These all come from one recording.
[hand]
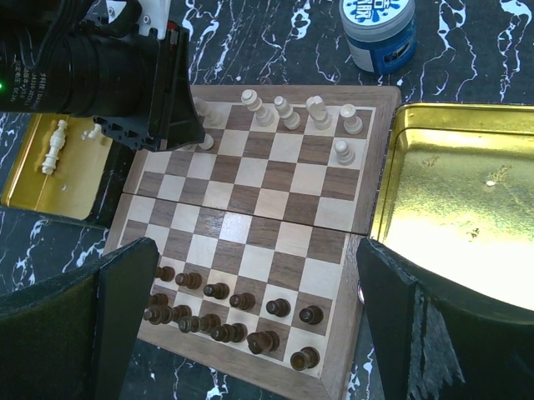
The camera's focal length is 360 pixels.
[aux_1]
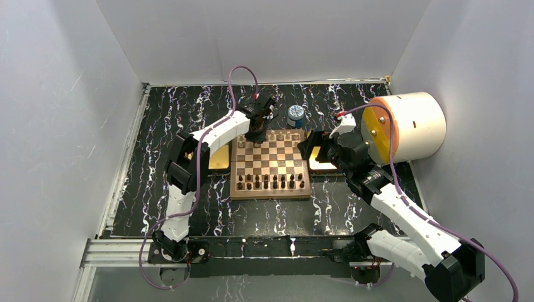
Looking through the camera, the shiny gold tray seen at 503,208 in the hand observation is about 28.7 centimeters away.
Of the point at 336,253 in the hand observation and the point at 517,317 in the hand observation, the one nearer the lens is the point at 517,317 in the hand observation.
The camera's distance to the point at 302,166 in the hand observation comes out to 34.5 centimeters.
